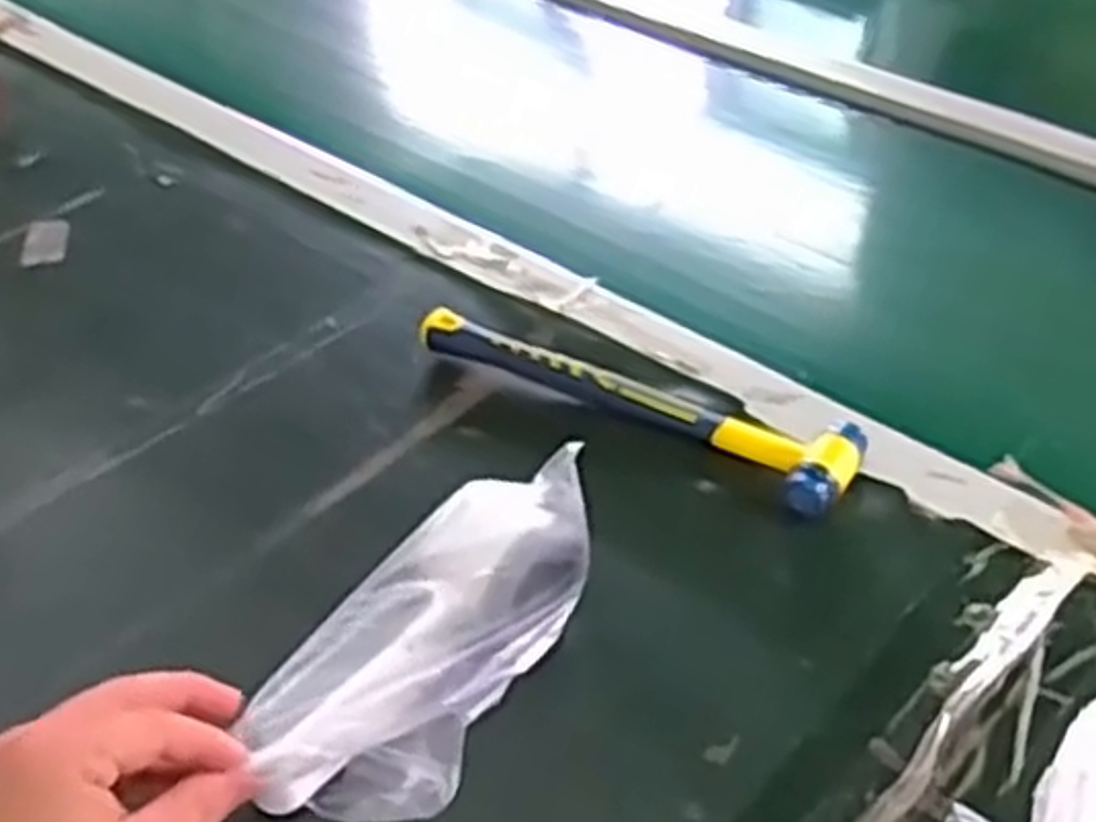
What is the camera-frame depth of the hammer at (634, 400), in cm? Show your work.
Opposite edges: (421, 342), (860, 469)
Actual size parallel to the image plane ≈ 23.6 cm
Apparent size = √((860 - 421)² + (469 - 342)²) = 457 px
Focal length ≈ 1330 px
Depth = focal length × actual size / apparent size = 1330 × 23.6 / 457 = 68.7 cm
